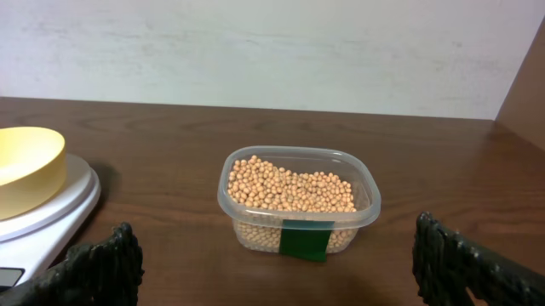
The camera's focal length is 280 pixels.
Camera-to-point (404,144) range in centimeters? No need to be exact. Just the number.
52
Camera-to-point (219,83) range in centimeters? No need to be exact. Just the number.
59
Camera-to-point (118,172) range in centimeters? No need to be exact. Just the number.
39
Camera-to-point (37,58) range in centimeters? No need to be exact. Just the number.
55
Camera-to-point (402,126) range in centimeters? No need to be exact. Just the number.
59
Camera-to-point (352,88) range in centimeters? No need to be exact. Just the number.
61
